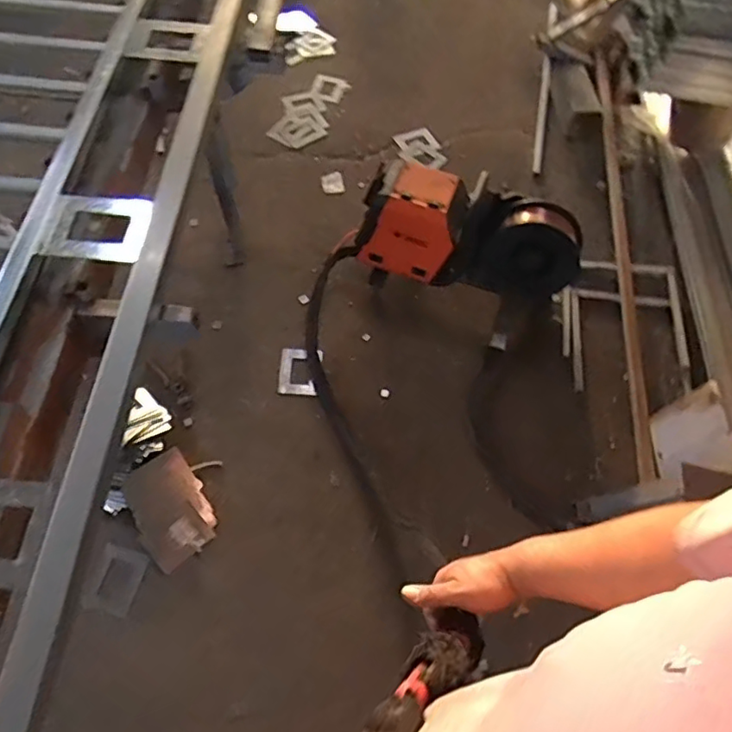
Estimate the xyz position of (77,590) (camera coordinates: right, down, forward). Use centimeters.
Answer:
(-66.5, 51.6, 134.6)

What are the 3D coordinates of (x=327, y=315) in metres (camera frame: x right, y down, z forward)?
(-0.113, -0.149, 1.725)

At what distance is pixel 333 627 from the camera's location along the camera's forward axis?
1369 mm

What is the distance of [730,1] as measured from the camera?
106.5cm

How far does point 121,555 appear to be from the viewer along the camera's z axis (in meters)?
1.398

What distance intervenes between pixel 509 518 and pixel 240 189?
1.271m

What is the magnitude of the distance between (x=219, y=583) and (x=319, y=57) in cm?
200.9

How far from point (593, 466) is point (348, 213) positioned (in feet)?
3.527

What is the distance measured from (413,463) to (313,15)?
190.4 cm

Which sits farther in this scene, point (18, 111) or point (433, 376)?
point (18, 111)

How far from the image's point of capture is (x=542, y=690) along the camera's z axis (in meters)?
0.301

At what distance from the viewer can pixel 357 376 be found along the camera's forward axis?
5.492 feet

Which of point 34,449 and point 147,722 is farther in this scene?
point 147,722

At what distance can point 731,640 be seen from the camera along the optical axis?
25.4cm

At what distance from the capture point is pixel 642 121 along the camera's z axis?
2128 mm

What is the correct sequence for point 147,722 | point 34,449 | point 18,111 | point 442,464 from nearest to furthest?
1. point 34,449
2. point 147,722
3. point 442,464
4. point 18,111

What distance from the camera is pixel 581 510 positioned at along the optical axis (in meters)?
1.411

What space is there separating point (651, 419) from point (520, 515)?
0.428 meters

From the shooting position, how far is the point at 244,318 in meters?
1.741

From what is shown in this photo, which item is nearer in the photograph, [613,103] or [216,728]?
[216,728]

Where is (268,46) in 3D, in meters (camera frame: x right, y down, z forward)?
(-0.193, -0.630, 1.152)

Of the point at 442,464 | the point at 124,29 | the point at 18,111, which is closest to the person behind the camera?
the point at 124,29

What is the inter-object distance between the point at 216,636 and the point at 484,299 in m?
1.133
